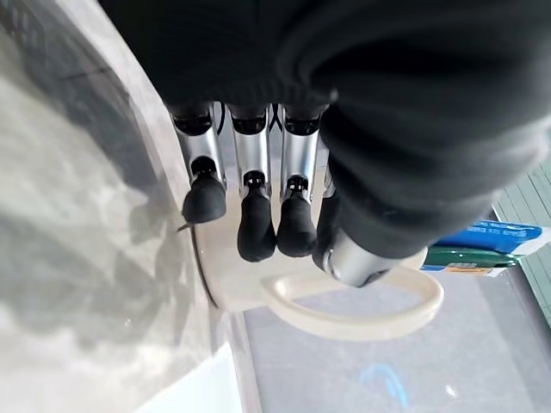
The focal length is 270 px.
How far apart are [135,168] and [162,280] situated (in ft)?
0.16

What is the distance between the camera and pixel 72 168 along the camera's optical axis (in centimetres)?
7.1

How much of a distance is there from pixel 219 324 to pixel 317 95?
7.56 inches

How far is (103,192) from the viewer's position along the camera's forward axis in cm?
8.5

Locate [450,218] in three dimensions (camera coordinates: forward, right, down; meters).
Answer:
(0.068, 0.043, -0.001)

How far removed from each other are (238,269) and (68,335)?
0.429ft

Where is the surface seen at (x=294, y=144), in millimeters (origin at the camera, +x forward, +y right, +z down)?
(132, 6, -38)

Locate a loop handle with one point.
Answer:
(369, 321)

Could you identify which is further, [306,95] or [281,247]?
[281,247]

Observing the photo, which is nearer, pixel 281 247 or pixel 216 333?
pixel 281 247

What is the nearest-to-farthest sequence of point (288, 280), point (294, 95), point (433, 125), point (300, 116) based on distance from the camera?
point (433, 125), point (294, 95), point (300, 116), point (288, 280)

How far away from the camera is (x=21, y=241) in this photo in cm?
5.1

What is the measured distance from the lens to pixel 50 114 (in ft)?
0.22

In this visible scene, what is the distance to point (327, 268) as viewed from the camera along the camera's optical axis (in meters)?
0.12

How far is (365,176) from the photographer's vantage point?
0.07m

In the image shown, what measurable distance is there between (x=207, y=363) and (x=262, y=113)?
0.14 m

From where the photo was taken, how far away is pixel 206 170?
0.14 meters

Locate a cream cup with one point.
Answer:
(225, 288)

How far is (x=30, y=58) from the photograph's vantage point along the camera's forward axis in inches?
2.45
